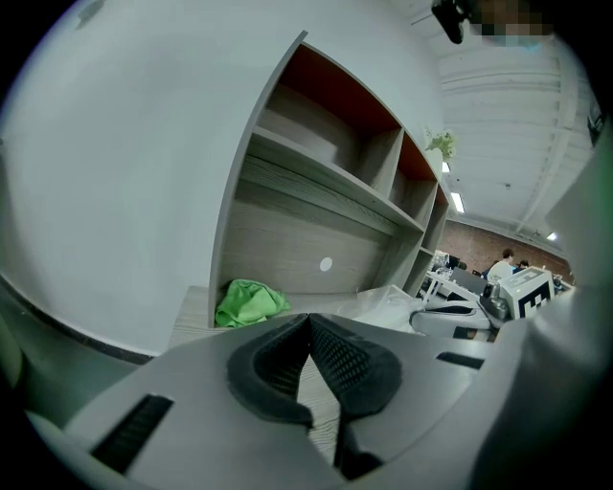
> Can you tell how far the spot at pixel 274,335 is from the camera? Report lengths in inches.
2.8 in
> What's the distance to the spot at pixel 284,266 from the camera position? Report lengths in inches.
15.5 in
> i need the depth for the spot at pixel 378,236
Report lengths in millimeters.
534 mm
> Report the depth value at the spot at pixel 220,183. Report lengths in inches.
10.5 in
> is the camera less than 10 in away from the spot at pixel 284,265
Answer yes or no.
no
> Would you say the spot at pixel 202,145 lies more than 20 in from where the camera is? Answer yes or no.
no
